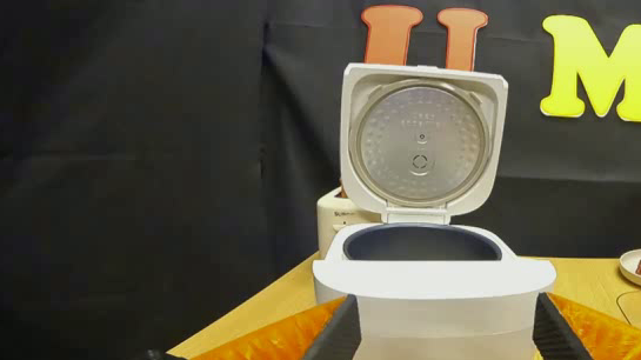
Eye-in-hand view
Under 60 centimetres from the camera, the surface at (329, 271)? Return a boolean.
true
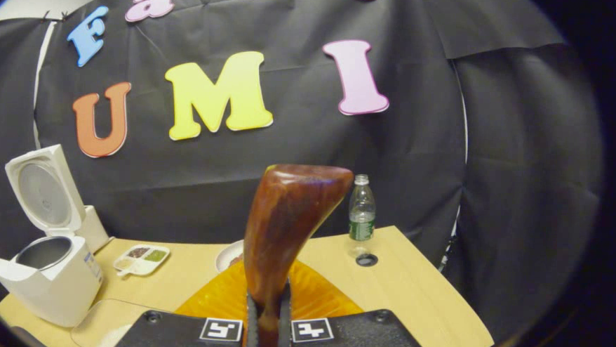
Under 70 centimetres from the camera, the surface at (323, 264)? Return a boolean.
true
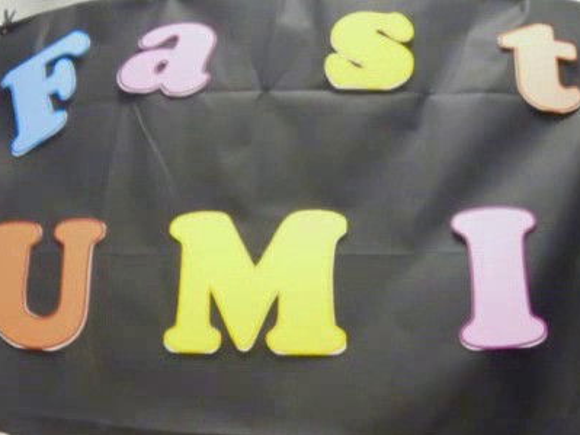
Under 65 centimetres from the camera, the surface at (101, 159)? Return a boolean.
false
